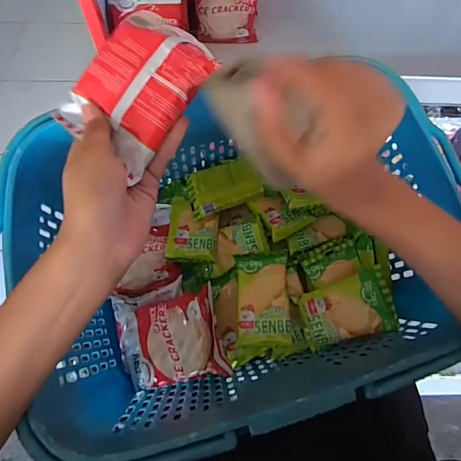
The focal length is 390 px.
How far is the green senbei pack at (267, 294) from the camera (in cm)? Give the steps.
Endpoints: (266, 253), (269, 346)
Real size ≈ 9.9 cm
Size in the image = sqrt((269 - 266)^2 + (346 - 253)^2) = 93 px
Depth = focal length * real size / size in the image = 390 * 9.9 / 93 = 41.5 cm
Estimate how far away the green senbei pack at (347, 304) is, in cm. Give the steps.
Endpoints: (302, 320), (391, 296)
Real size ≈ 9.6 cm
Size in the image = sqrt((391 - 302)^2 + (320 - 296)^2) = 92 px
Depth = focal length * real size / size in the image = 390 * 9.6 / 92 = 40.7 cm
